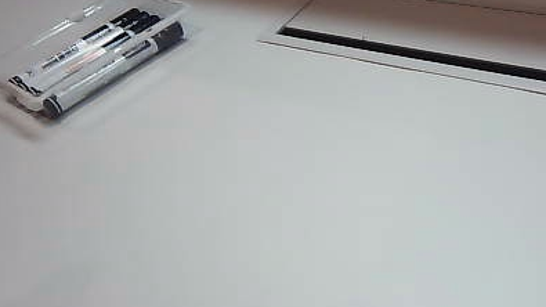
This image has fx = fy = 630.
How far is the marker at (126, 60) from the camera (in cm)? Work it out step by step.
Real size ~ 14.6 cm
Edges: (46, 111), (181, 26)
Size in the image = sqrt((181 - 46)**2 + (111 - 26)**2) = 160 px
Distance from the camera = focal length * real size / size in the image = 630 * 14.6 / 160 = 57.5 cm
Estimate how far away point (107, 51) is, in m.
0.571
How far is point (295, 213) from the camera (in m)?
0.414
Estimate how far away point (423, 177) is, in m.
0.421
